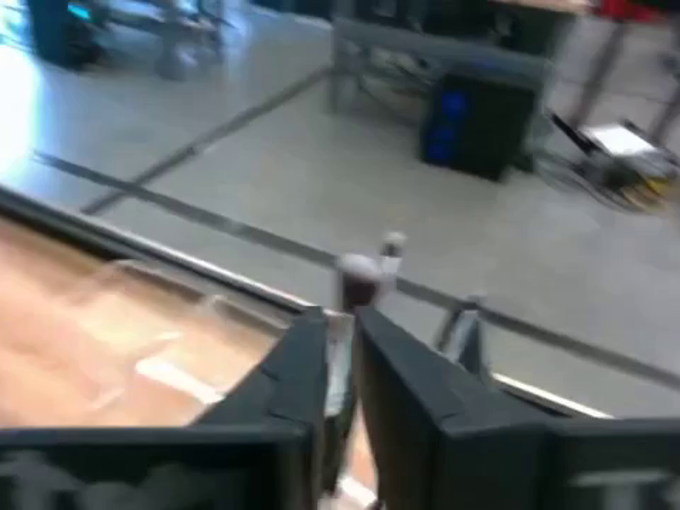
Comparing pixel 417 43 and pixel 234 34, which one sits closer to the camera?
pixel 417 43

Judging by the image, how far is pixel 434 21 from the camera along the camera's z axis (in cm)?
250.4

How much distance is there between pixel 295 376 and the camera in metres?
0.070

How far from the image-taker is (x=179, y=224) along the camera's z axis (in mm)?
1766

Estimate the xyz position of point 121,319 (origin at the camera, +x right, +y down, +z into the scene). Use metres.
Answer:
(-0.152, 0.045, 0.307)

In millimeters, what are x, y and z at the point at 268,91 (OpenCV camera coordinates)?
(-485, -1104, 3061)

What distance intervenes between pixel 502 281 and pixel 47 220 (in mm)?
1703

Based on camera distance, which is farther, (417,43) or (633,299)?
(417,43)

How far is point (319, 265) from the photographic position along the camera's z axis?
170.6 cm

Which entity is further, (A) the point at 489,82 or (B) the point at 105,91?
(B) the point at 105,91

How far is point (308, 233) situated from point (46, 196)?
108.3 centimetres

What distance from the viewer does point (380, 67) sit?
3.037 metres

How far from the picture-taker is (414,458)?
0.068 m

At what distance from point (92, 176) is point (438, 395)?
2.217m

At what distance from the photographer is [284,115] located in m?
2.768

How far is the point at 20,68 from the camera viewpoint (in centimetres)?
280.0

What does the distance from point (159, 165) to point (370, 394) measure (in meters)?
2.239

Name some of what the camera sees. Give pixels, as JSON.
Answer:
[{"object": "thin dark brush", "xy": [352, 306]}]
